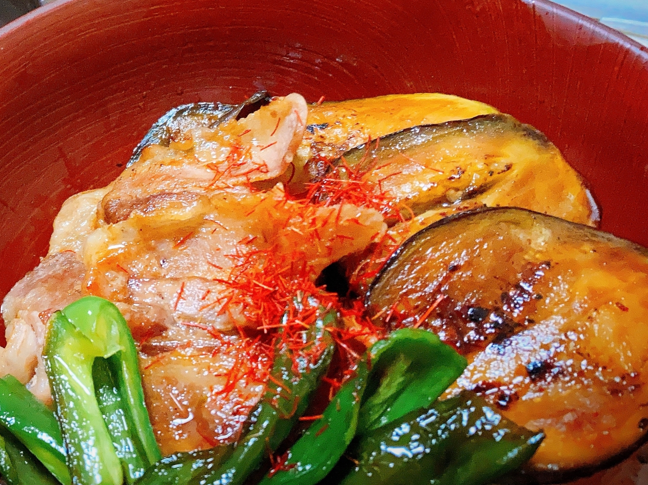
Would the glazed pork slice at x=27, y=324 be more than 0.08 m from the camera in this shot?
yes

Say the depth of the green bell pepper piece at x=408, y=376.
about 0.117 m

How far into the scene is the green pepper strip at x=119, y=422, counting from the camera?
about 0.117 m

The point at x=635, y=299 vs the point at x=315, y=174, which is nearer the lens?
the point at x=635, y=299

What's the camera depth reading for the point at x=463, y=340?
about 0.123 m

